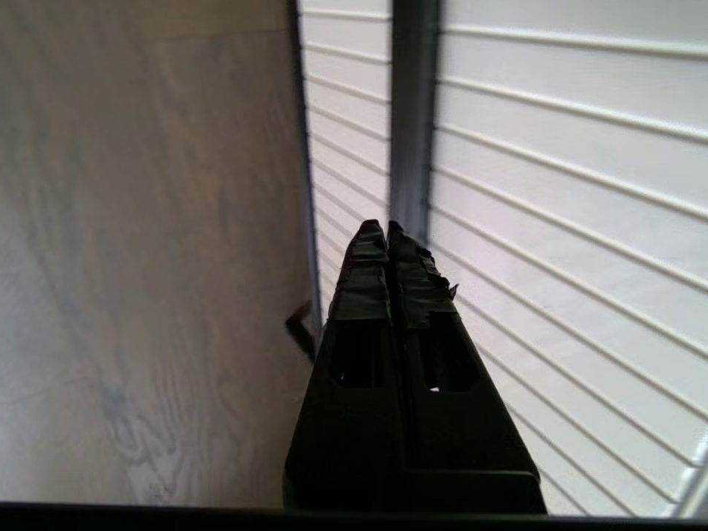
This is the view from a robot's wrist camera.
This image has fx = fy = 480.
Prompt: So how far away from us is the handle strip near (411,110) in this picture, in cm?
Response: 22.9

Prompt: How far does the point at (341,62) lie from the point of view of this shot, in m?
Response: 0.295

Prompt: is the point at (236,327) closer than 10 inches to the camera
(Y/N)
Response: N

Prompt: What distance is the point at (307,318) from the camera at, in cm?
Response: 59.9

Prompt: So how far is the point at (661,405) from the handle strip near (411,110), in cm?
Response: 16.0

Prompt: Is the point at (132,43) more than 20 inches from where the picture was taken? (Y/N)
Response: N

